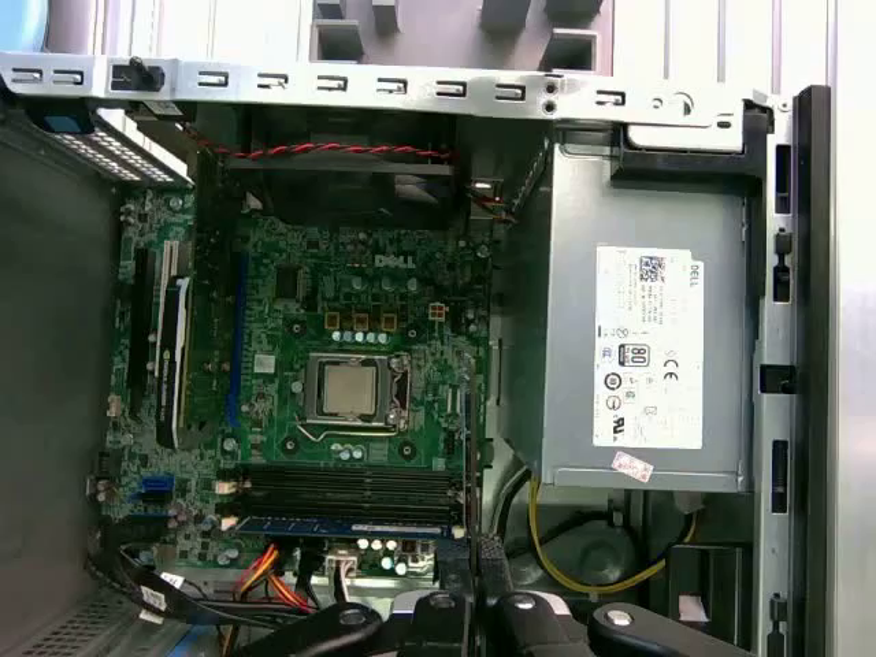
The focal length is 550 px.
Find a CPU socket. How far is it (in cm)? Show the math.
Pixel: (353, 389)
Edges: (307, 387), (408, 392)
Apparent span = √((408 - 307)² + (392 - 387)²) = 101 px
Real span ≈ 6.4 cm
Distance = focal length · real span / apparent span = 550 · 6.4 / 101 = 34.9 cm
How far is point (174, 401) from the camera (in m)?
0.278
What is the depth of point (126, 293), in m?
0.350
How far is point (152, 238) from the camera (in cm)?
35.3
